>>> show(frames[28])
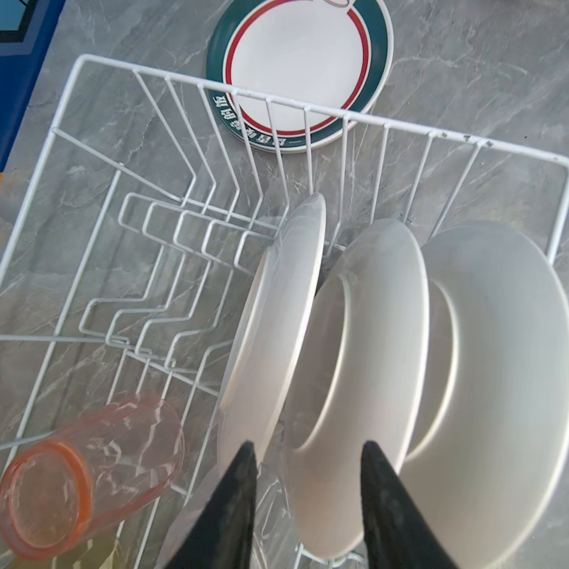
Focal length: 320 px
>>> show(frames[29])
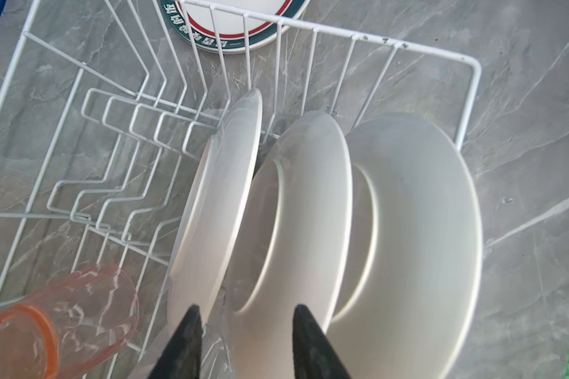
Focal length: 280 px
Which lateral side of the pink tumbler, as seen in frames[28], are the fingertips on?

right

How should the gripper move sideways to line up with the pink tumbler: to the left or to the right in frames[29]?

left

